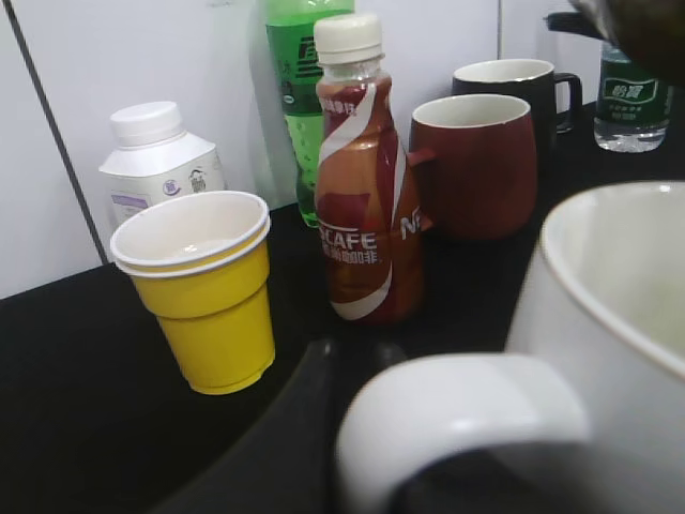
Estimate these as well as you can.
**depth of the Nescafe bottle
A rough figure will do.**
roughly 26 centimeters

**How wide is the red mug, so I know how far to open the claw? A rough figure will do.**
roughly 8 centimeters

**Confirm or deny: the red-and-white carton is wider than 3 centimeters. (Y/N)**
I'd need a view that shows the red-and-white carton, and this one doesn't.

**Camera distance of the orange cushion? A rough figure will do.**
I can't see the orange cushion here.

